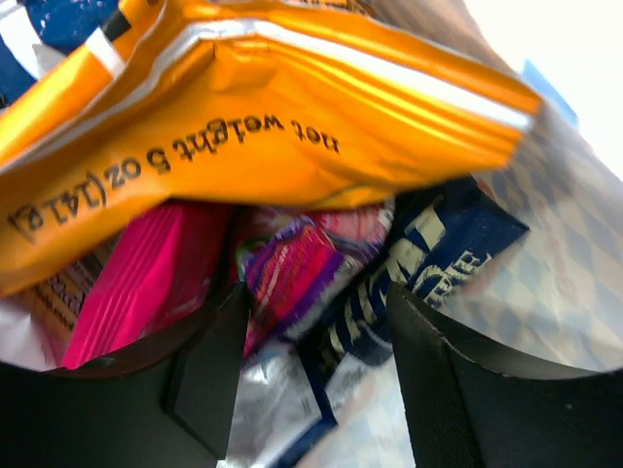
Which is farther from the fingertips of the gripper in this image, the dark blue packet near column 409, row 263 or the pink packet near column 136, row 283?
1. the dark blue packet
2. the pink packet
2.
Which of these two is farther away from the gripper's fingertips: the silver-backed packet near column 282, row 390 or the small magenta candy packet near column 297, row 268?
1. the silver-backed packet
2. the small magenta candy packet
1.
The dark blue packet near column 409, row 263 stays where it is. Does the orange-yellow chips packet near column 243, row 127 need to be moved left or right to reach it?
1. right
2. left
1.
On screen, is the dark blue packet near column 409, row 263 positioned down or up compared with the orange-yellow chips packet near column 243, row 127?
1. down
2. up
1.
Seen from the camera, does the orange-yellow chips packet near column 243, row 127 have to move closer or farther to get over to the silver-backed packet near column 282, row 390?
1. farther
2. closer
1.
